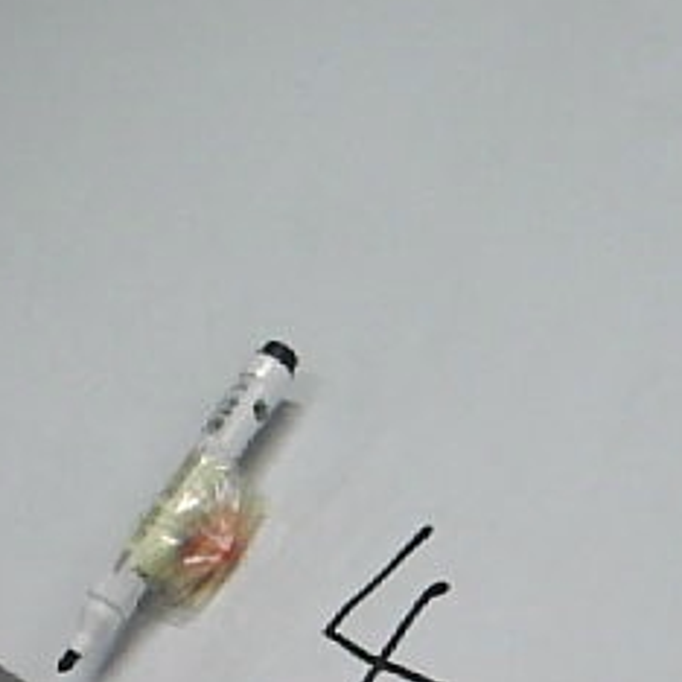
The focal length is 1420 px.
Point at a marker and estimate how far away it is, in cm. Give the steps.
Pixel: (263, 386)
Opposite edges: (63, 671), (288, 348)
Apparent size = sqrt((288 - 63)^2 + (671 - 348)^2) = 394 px
Actual size: about 12.8 cm
Distance from the camera = focal length * actual size / apparent size = 1420 * 12.8 / 394 = 46.1 cm
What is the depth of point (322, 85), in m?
0.566
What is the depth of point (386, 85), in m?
0.544
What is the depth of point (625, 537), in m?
0.385
